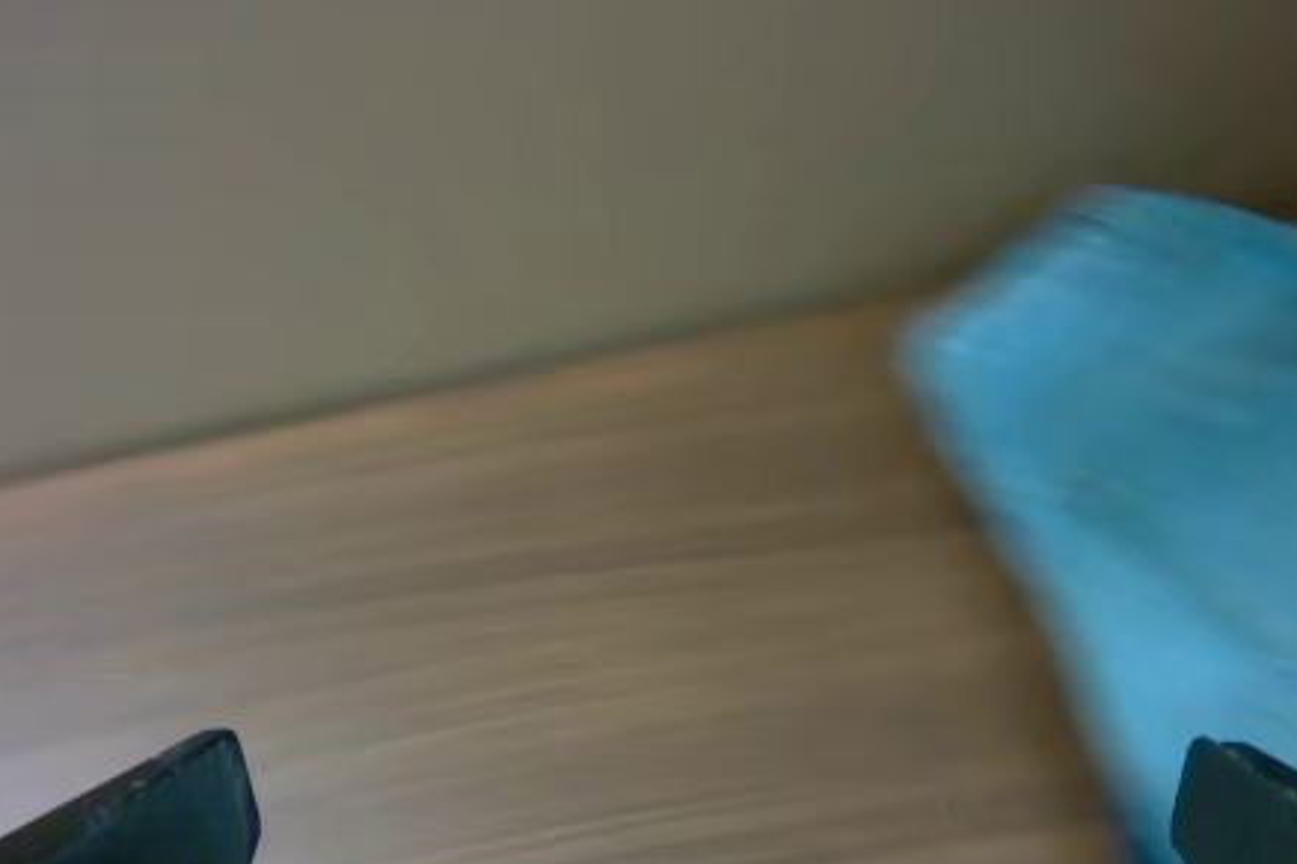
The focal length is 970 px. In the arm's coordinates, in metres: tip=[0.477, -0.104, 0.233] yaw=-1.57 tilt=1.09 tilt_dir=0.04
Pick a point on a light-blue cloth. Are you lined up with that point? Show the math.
Light-blue cloth: at (1280, 527)
Spot straight below the gripper: below the image
Error right in the image: about 0.183 m
Error up in the image: about 0.157 m
Image right, in the arm's axes = (cos(yaw), sin(yaw)) = (cos(-1.57), sin(-1.57)) = (0.001, -1.000)
Image up, in the arm's axes = (-sin(yaw), cos(yaw)) = (1.000, 0.001)
Move = error right * image right + error up * image up = 0.183 * (0.001, -1.000) + 0.157 * (1.000, 0.001) = (0.157, -0.183) m
New position = tip + move = (0.477, -0.104) + (0.157, -0.183) = (0.634, -0.287) m
Length of the move = sqrt(0.157^2 + (-0.183)^2) = 0.241 m
Lined up (within 0.02 m)? 0.241 >= 0.02, so no
